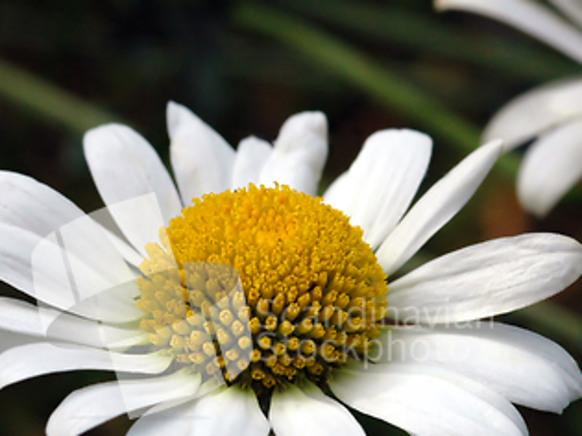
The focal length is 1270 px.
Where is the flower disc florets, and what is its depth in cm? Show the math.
Location: (261, 287)
Opposite edges: (137, 281), (387, 292)
Size in pixels = √((387 − 137)² + (292 − 281)²) = 250 px
Actual size ≈ 1.7 cm
Depth = focal length × actual size / size in pixels = 1270 × 1.7 / 250 = 8.6 cm
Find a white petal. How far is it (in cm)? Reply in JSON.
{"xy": [32, 322], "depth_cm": 8.4}
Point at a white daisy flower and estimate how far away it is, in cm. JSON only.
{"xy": [266, 309], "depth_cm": 8.8}
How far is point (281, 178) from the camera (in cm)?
10.0
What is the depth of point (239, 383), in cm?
8.7
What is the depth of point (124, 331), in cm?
9.0
